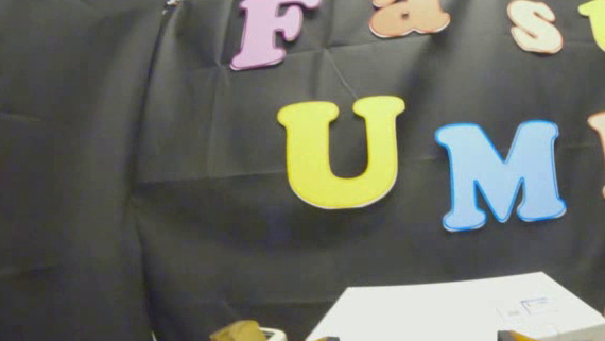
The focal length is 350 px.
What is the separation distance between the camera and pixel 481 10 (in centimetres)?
90.1

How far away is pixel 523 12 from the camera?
0.861 m

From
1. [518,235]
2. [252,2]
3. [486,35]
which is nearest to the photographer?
[518,235]

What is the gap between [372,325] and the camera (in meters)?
0.471

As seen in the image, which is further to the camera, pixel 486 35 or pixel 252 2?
pixel 252 2

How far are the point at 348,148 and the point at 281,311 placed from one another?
0.540 metres

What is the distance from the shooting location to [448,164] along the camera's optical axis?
84.2cm

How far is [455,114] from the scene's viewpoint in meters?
0.863

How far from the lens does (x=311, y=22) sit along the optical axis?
105.3 centimetres

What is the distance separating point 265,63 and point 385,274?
79.9 cm

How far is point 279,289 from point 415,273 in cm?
36.8

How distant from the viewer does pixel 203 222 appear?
931 mm

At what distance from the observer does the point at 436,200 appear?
2.731 ft

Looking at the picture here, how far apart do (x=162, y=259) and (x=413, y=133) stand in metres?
0.834

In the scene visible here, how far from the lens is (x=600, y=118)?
2.369 feet

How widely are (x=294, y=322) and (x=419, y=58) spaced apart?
3.036 ft

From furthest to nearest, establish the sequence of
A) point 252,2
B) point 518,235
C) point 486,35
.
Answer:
point 252,2, point 486,35, point 518,235

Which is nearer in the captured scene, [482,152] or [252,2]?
[482,152]

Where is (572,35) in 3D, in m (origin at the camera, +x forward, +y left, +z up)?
(0.798, -0.860, 0.560)

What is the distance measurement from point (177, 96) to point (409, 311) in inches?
37.87

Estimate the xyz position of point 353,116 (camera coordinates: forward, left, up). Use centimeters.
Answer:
(93.7, -14.0, 17.3)

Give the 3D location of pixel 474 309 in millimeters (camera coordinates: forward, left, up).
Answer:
(451, -262, -259)
